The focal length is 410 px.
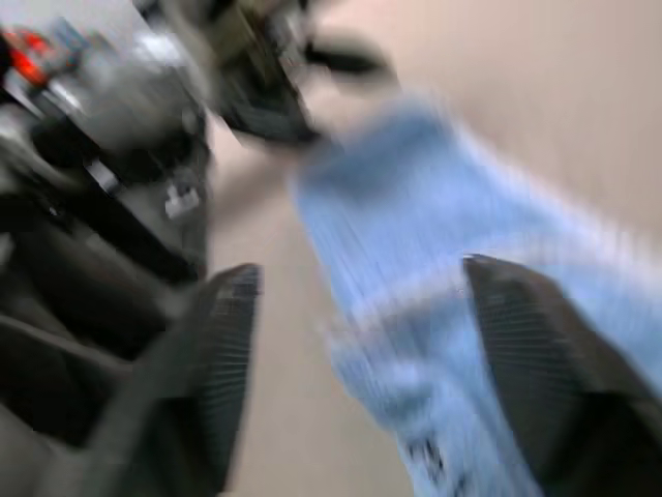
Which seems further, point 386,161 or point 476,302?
point 386,161

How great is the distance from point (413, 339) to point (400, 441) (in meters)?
0.04

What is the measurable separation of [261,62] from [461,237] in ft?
0.55

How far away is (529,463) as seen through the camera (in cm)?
7.4

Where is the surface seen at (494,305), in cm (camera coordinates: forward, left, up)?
(8.7, -3.6, -1.2)

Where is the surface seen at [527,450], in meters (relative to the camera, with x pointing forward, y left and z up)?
(0.075, -0.037, -0.038)

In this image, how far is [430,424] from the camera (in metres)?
0.13

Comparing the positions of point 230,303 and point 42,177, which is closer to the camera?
point 230,303

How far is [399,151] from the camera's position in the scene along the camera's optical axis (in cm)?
24.6

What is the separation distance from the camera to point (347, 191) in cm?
25.2

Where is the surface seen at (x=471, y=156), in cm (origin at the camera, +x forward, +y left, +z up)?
(21.7, -7.8, 4.9)

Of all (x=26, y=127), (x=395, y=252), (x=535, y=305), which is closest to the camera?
(x=535, y=305)

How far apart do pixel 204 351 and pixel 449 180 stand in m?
0.18

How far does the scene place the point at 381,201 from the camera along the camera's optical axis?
0.23 metres

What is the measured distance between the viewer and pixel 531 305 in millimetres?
73

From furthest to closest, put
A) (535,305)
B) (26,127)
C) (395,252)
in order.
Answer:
(26,127), (395,252), (535,305)

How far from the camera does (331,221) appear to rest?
0.800 ft

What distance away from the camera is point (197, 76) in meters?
0.26

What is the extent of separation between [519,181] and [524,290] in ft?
0.45

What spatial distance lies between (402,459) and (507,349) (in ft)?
0.26

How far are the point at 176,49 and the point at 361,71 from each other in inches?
4.66

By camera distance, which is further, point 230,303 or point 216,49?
point 216,49

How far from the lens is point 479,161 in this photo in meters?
0.21
